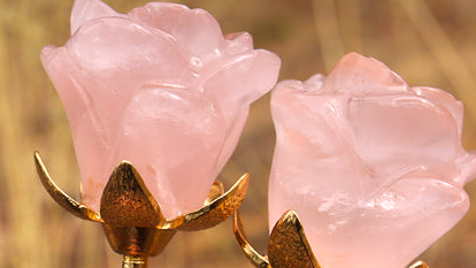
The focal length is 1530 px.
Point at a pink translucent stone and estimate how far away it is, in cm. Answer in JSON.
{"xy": [155, 96], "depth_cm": 26.6}
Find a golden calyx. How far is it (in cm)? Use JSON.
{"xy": [144, 211], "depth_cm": 26.8}
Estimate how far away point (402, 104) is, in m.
0.263
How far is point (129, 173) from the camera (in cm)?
26.2
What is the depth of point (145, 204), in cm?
26.6
